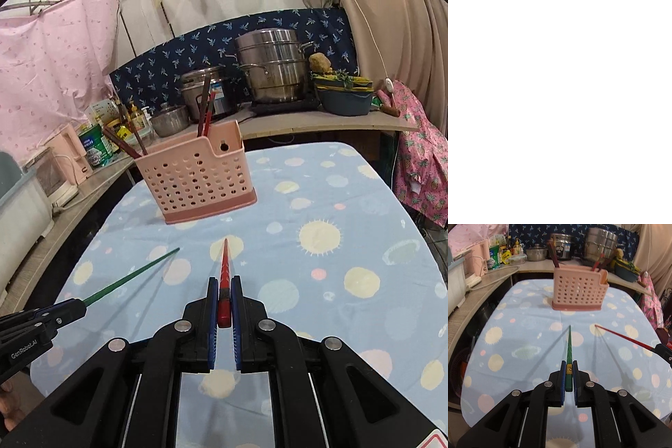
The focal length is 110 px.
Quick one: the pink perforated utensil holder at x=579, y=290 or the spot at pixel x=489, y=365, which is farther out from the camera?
The pink perforated utensil holder at x=579, y=290
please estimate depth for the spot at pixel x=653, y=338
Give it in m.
Around 0.302 m
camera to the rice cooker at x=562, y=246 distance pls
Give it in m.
Around 0.643 m
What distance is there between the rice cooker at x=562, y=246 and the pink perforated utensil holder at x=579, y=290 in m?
Around 0.686 m
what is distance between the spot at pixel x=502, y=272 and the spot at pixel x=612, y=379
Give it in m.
Around 0.694 m
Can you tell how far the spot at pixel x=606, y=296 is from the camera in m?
Around 0.458 m
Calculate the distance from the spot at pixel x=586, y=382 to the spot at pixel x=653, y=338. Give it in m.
Around 0.417 m
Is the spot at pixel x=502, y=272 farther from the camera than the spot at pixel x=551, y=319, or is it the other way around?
The spot at pixel x=502, y=272
